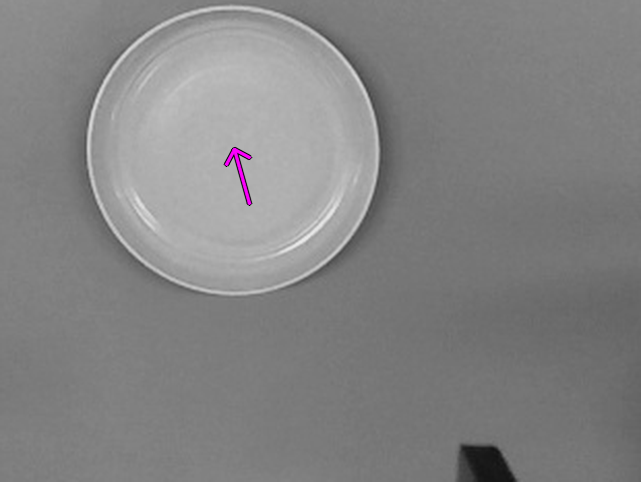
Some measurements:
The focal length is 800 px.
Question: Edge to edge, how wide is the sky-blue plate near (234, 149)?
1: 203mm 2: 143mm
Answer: 1

